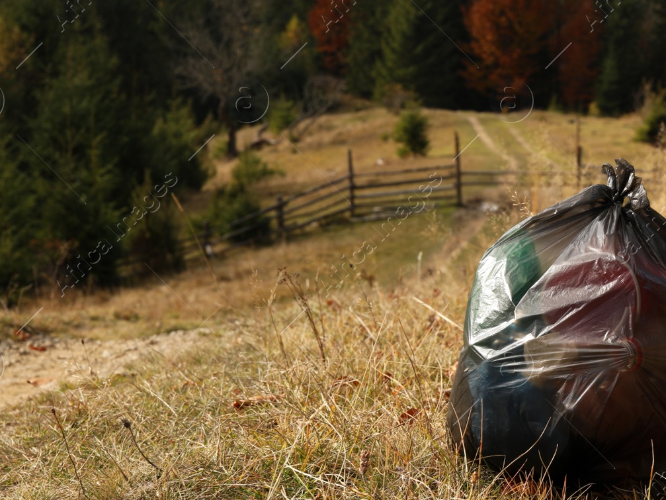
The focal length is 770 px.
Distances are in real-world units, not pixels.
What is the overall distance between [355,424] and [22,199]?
14.6 meters

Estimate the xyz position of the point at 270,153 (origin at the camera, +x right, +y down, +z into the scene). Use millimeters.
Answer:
(-3057, -4704, 38003)

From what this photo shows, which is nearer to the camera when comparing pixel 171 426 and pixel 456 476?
pixel 456 476

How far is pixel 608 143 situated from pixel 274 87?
73.6 feet

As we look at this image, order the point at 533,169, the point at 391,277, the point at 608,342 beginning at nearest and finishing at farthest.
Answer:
the point at 608,342 → the point at 533,169 → the point at 391,277

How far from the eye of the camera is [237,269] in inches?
698

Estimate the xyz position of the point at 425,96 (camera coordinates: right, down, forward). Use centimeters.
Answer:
(525, -870, 4337)

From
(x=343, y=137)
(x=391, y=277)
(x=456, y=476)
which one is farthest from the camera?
(x=343, y=137)

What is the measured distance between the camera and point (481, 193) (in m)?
21.4

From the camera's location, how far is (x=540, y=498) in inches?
98.4

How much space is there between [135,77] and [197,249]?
21.9m

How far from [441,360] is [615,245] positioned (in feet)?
5.14

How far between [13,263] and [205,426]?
12.2 metres

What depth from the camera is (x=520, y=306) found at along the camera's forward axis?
2449 mm

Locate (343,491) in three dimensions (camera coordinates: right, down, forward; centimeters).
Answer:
(4, 85, 273)

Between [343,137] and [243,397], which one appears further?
[343,137]

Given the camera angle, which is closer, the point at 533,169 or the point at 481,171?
the point at 533,169

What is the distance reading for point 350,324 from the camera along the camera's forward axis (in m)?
4.60

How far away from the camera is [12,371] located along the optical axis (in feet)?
21.9

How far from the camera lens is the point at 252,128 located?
44.4 m

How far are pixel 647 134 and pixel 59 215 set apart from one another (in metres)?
17.1

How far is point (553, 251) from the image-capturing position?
2.53m

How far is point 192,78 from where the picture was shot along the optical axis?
42.3 m
